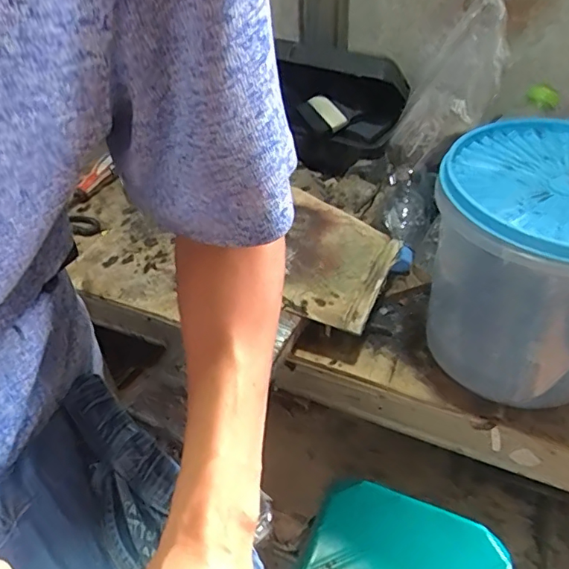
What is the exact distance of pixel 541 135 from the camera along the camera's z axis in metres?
0.480

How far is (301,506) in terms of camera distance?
1.233m

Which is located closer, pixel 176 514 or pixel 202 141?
pixel 202 141

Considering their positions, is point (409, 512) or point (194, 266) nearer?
point (194, 266)

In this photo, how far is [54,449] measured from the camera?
38.2cm

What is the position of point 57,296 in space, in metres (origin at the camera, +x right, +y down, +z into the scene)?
(-0.177, 0.010, 0.400)

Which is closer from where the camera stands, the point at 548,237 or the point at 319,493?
the point at 548,237

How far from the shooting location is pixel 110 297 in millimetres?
633

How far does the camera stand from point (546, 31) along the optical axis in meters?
0.727

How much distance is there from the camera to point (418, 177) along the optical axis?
2.168ft

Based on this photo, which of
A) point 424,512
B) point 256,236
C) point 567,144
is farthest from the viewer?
point 424,512

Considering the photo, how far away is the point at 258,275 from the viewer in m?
0.359

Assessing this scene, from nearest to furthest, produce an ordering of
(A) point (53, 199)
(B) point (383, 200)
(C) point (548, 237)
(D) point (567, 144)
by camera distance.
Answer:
(A) point (53, 199) → (C) point (548, 237) → (D) point (567, 144) → (B) point (383, 200)

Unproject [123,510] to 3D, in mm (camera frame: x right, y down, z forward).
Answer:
(-114, 160, 357)

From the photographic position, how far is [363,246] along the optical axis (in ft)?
1.915

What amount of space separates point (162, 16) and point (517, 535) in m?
1.307

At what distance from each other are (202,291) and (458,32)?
50.4 cm

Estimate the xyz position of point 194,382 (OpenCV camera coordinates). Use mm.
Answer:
(-62, 67, 353)

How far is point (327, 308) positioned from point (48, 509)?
11.84 inches

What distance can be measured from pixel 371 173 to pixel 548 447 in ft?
1.296

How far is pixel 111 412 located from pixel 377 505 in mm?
543

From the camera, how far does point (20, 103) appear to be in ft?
0.674

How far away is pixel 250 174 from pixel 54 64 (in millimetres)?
110
